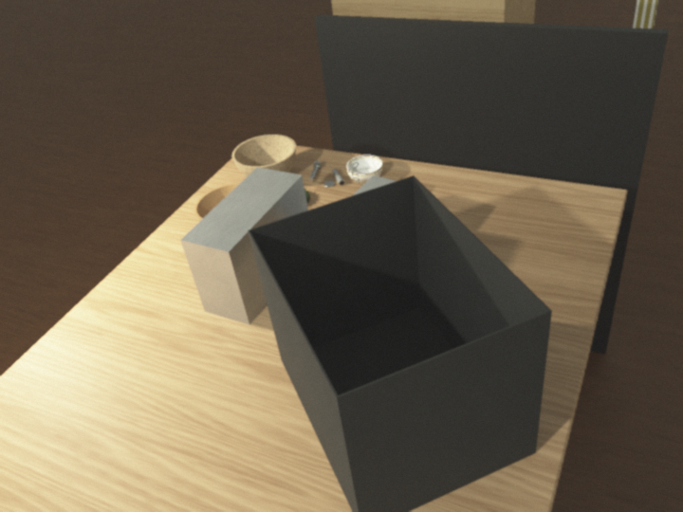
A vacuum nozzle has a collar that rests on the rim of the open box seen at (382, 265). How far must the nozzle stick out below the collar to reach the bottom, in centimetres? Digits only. 20.6
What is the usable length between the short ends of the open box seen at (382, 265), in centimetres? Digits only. 25.4
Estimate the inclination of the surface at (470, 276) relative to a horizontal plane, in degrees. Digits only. 90
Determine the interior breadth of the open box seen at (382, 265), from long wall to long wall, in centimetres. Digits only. 19.7
